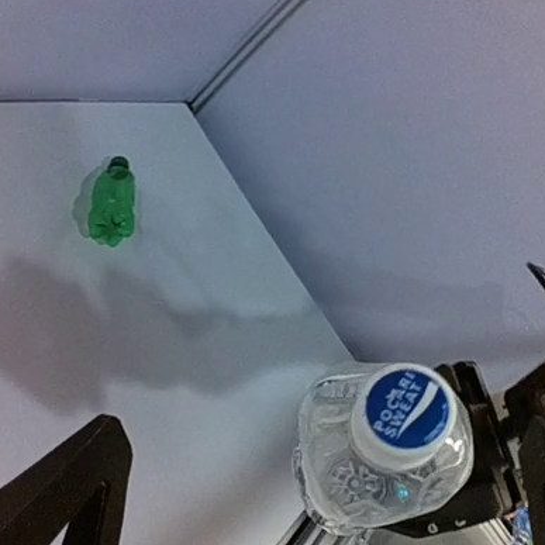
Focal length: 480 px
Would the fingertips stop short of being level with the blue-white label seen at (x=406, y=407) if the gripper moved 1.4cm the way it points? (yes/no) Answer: yes
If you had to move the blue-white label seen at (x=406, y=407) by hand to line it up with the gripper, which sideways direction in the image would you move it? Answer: left
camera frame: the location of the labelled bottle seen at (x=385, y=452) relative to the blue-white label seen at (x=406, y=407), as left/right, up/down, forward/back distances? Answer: left by 0.7cm / down by 1.1cm / back by 0.7cm
